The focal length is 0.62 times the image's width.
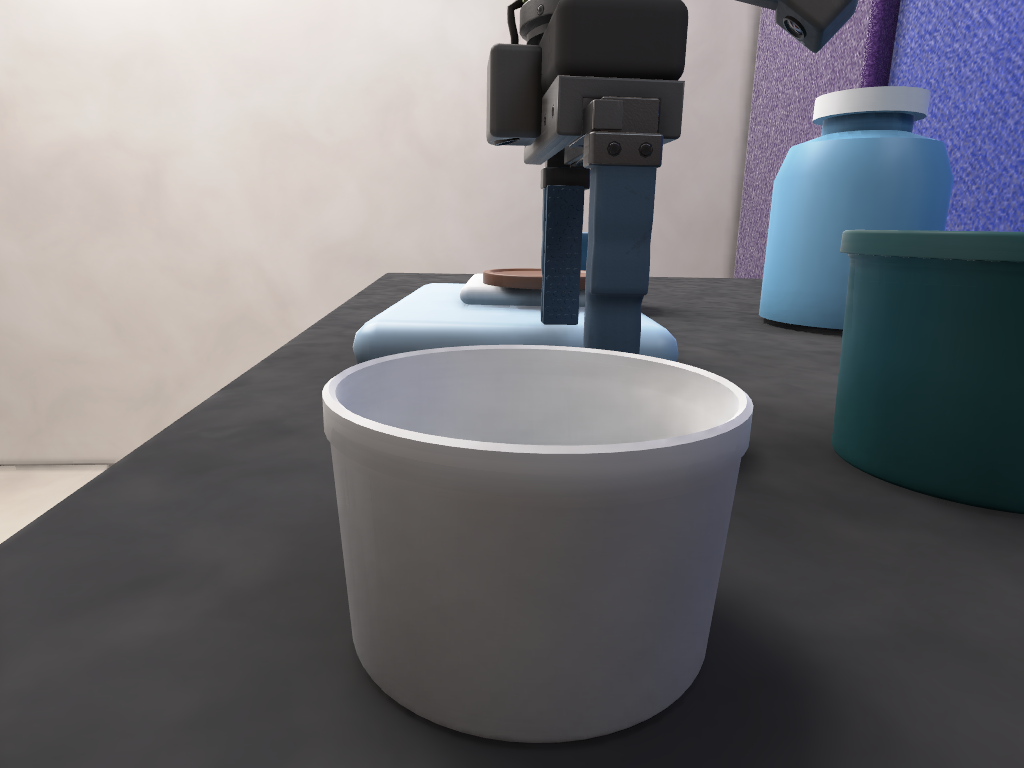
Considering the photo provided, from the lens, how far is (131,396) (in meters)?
2.29

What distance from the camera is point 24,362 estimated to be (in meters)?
2.23

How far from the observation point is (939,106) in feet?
4.73

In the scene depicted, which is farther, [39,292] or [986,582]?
[39,292]

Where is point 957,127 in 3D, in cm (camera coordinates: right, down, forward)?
(96.4, -55.5, 139.1)

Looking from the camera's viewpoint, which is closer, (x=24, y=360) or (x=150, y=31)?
(x=150, y=31)

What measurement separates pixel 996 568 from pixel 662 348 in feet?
0.71

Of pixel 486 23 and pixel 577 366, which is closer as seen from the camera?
pixel 577 366

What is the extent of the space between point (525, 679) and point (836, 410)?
216mm

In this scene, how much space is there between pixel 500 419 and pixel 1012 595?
142mm

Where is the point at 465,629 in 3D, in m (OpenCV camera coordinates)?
(-0.008, 0.042, 0.110)

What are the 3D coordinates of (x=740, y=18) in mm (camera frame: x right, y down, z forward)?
(774, -1238, 2178)

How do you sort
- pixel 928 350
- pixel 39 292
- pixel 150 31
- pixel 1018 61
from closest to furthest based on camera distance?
pixel 928 350 → pixel 1018 61 → pixel 150 31 → pixel 39 292

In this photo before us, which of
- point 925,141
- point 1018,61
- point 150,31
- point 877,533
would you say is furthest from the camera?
point 150,31

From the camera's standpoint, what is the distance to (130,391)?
7.502 feet

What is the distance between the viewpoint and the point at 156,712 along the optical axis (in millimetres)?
121

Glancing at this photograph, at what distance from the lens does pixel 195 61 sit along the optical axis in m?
2.06

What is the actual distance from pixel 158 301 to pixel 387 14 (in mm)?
1233

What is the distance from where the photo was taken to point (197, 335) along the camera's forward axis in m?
2.26

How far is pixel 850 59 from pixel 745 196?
24.62 inches

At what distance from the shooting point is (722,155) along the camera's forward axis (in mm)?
2280

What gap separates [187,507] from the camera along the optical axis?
0.683ft

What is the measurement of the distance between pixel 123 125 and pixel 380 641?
248.3cm
